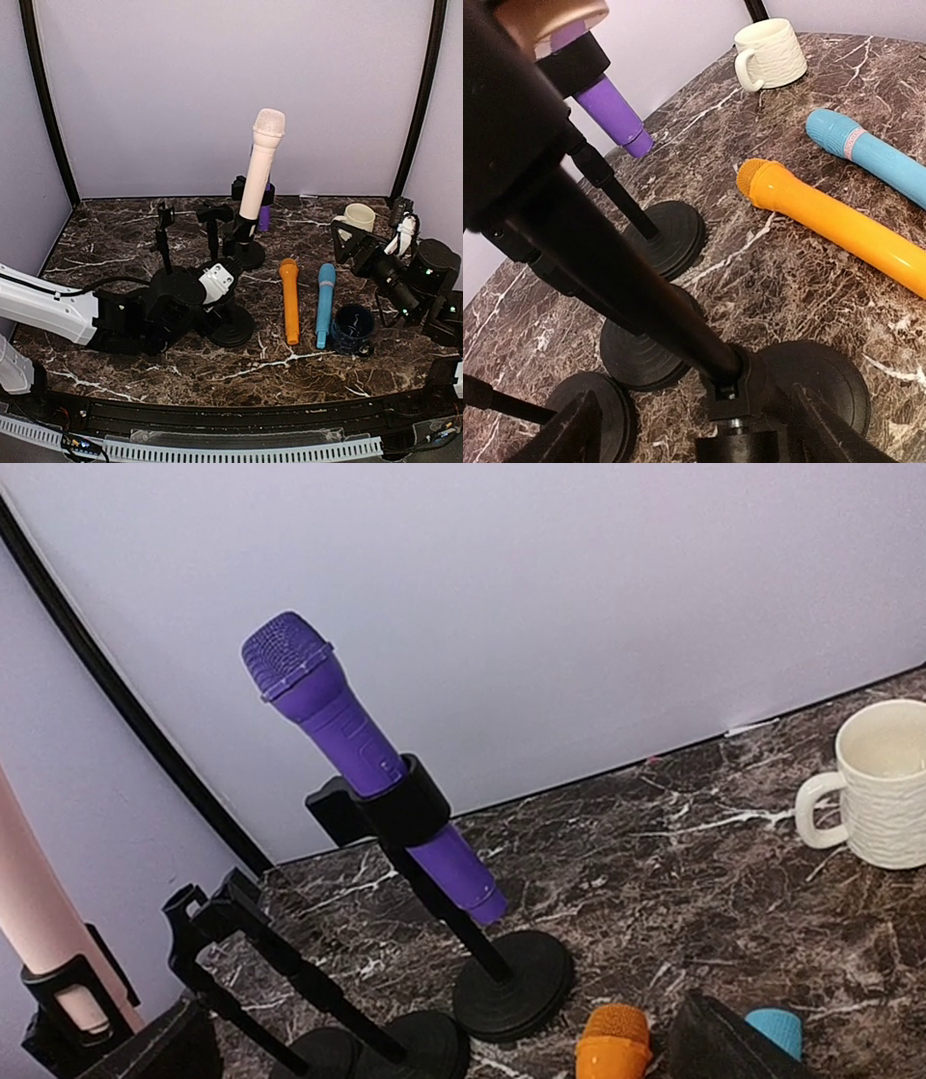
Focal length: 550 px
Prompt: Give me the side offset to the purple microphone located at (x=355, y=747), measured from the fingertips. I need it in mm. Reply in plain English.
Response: It comes to 51 mm left.

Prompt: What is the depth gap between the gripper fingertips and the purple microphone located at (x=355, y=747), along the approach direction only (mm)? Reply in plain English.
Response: 212 mm or so.

